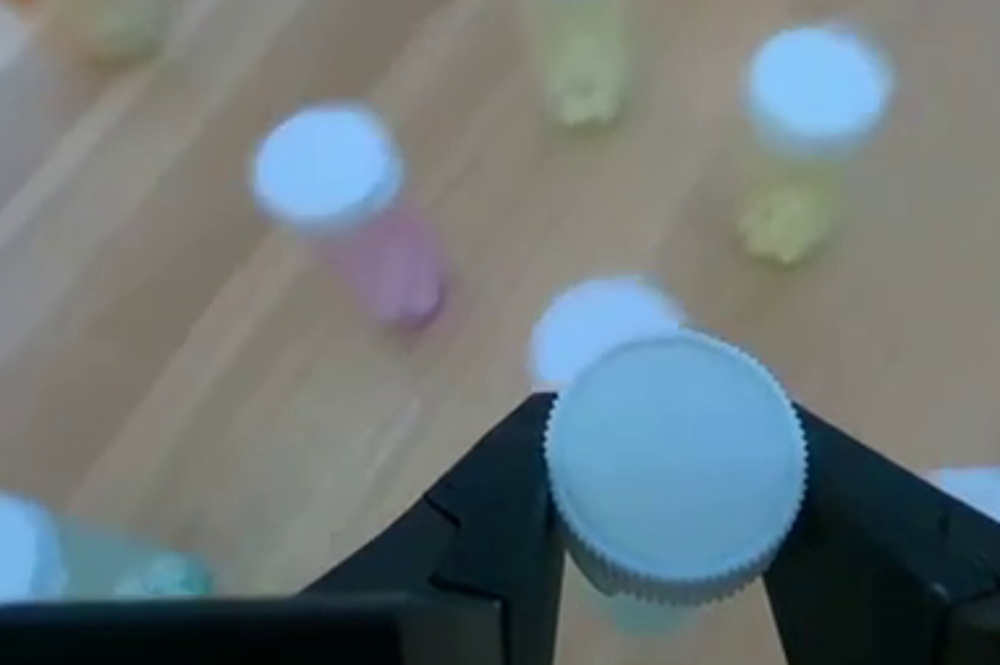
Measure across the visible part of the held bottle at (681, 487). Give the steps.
True span ≈ 2.9 cm
Opposite edges: (652, 325), (703, 604)
Span in the image = sqrt((703 - 652)^2 + (604 - 325)^2) = 284 px
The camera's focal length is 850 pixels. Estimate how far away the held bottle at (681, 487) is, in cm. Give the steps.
Distance from the camera = focal length * true span / span in the image = 850 * 2.9 / 284 = 8.7 cm
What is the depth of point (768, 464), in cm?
8.6
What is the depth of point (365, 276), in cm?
19.8
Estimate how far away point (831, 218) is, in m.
0.213
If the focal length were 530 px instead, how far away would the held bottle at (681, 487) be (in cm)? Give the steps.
Distance from the camera = focal length * true span / span in the image = 530 * 2.9 / 284 = 5.4 cm
